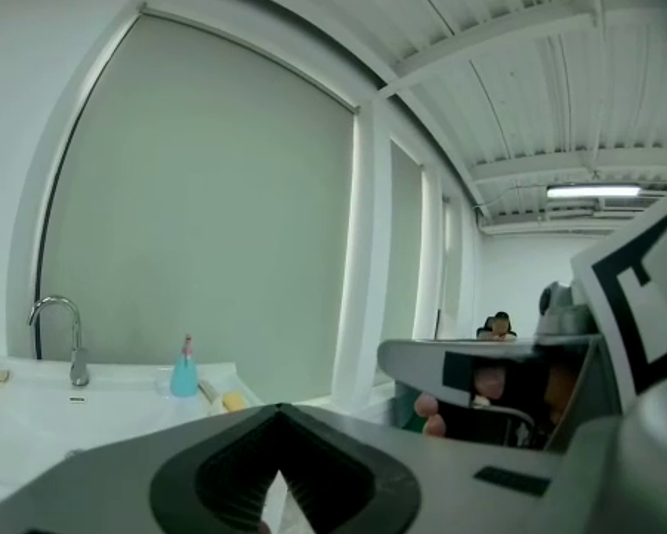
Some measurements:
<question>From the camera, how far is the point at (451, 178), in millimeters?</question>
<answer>2608</answer>
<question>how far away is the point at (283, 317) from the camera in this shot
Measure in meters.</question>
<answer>1.095</answer>
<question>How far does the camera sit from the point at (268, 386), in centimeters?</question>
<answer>101.3</answer>
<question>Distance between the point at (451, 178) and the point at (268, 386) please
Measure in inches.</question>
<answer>114.7</answer>
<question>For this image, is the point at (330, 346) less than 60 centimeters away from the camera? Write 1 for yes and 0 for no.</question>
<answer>0</answer>
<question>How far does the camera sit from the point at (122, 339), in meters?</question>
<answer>0.563</answer>
